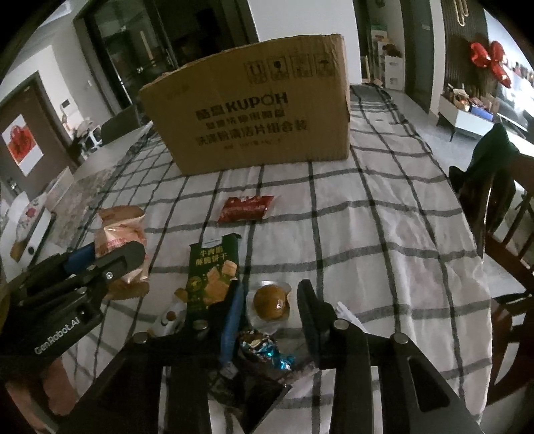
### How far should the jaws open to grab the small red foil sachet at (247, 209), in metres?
~0.022 m

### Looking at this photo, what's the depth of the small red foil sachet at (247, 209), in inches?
~7.6 in

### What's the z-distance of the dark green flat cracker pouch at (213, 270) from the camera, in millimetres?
~163 mm

